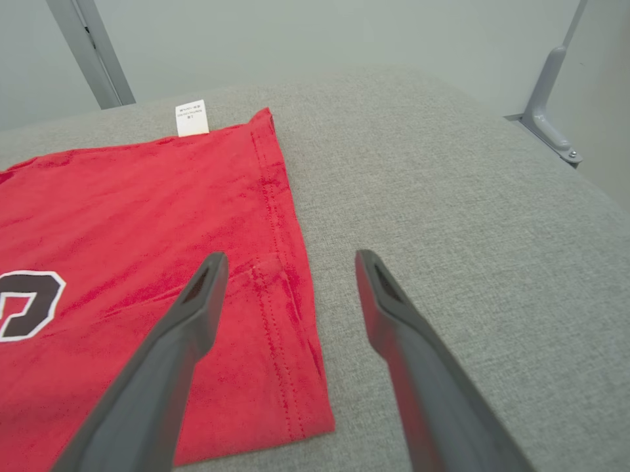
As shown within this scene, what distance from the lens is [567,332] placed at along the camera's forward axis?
16.9cm

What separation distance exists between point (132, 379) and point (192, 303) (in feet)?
0.08

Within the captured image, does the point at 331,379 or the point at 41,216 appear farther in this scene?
the point at 41,216

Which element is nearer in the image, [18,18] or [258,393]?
[258,393]

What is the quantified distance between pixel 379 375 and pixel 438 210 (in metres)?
0.12

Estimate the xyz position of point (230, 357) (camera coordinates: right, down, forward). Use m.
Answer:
(-0.039, 0.057, 0.146)

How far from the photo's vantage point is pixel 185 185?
0.23 m

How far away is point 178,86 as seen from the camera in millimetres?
641

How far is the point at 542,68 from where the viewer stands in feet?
2.67

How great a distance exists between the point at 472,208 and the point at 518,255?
4.2cm

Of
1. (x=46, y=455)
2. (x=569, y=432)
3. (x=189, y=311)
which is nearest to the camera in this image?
(x=189, y=311)

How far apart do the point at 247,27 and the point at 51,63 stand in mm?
377

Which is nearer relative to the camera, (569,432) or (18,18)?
(569,432)

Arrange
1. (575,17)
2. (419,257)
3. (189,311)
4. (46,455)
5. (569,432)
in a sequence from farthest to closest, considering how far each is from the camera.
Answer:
(575,17) > (419,257) > (569,432) > (46,455) > (189,311)

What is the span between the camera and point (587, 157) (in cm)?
85.8

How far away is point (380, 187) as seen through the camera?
0.773ft

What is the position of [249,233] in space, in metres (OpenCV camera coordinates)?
(-0.040, -0.002, 0.196)

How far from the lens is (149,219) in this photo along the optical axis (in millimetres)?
206

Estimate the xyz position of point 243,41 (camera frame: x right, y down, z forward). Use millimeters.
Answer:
(-140, -382, 615)

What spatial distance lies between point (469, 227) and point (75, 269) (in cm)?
24.3

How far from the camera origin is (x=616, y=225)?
0.721ft

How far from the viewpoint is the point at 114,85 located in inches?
23.77

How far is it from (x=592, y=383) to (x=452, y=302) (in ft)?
0.22
